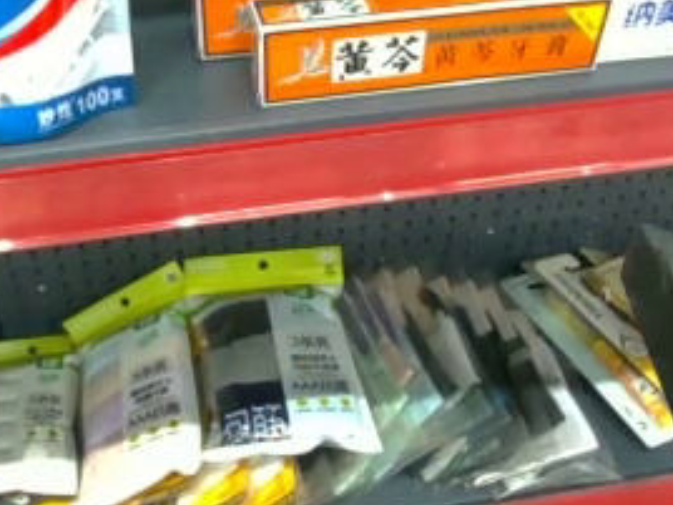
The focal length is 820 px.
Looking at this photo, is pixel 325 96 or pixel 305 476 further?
pixel 305 476

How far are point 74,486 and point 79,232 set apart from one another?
1.203ft

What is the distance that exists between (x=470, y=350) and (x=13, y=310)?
0.449 metres

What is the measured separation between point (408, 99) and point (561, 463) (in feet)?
1.416

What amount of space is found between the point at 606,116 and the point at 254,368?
36.7cm

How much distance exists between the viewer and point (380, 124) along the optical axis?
0.432m

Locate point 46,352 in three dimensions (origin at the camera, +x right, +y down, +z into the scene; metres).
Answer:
(-0.289, 0.100, 0.804)

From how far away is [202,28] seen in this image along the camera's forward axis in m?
0.459

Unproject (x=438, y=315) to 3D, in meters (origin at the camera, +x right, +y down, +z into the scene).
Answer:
(0.095, 0.062, 0.836)

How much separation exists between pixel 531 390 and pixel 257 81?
46.8 cm

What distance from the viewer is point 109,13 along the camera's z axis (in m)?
0.399

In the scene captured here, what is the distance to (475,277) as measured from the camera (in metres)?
0.918

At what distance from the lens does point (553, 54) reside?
1.512 ft

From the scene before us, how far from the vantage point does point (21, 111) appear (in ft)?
1.283

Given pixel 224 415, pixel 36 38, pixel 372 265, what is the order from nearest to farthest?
1. pixel 36 38
2. pixel 224 415
3. pixel 372 265

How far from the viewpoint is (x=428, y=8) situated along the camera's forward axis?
42.7 cm

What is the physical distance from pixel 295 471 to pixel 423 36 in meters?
0.387

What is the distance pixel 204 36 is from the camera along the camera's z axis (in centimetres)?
46.2

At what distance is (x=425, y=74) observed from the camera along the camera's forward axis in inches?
17.66

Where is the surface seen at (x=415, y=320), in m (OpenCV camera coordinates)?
(0.072, 0.066, 0.827)

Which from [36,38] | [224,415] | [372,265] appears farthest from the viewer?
[372,265]

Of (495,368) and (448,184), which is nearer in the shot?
(448,184)

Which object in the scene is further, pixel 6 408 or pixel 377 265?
pixel 377 265
